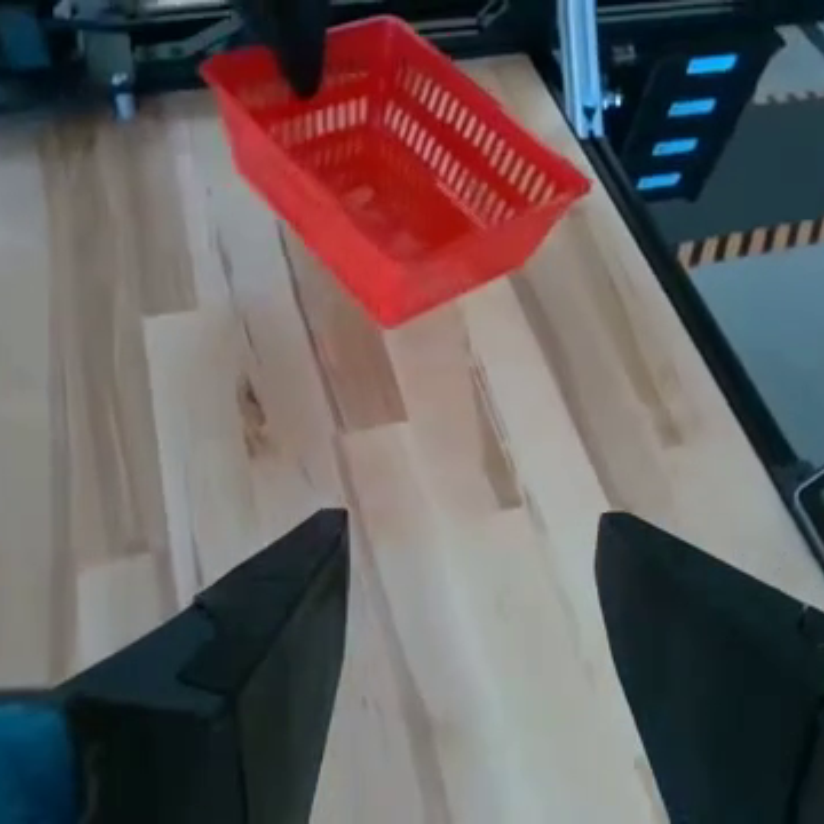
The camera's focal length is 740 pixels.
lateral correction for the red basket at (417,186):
Left
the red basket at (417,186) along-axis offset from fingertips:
403 mm
